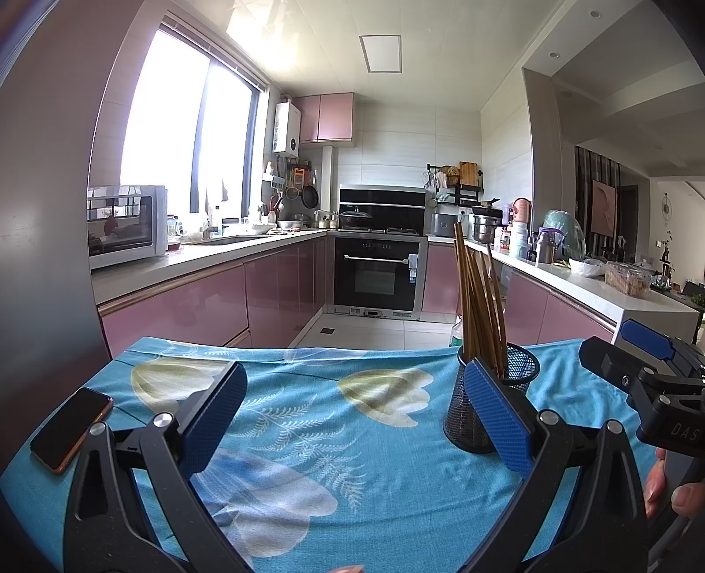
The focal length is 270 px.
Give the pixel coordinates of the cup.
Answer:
[474, 410]

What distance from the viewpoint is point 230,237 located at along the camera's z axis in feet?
5.253

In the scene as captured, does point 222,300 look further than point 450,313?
No

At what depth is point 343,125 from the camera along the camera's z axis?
95.59 inches

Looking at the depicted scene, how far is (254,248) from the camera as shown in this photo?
3.892 ft

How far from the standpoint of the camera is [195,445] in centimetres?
6.4

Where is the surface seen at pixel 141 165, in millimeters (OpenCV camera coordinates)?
(-1147, -641, 1013)

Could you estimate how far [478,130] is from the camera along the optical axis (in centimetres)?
243.5

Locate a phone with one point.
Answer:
(71, 428)

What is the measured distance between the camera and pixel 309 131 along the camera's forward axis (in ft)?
8.169

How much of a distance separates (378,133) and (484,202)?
4.423 feet

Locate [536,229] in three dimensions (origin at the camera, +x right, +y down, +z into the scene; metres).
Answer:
(1.229, -0.378, 1.514)

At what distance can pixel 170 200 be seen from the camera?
1.329 meters

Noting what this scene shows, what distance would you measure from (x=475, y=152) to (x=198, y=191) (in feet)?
8.883

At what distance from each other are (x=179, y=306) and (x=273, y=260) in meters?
0.741

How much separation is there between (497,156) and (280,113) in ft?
6.862

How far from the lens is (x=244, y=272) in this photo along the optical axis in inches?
43.95

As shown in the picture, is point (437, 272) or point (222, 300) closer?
point (222, 300)

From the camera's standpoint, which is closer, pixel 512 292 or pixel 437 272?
pixel 512 292
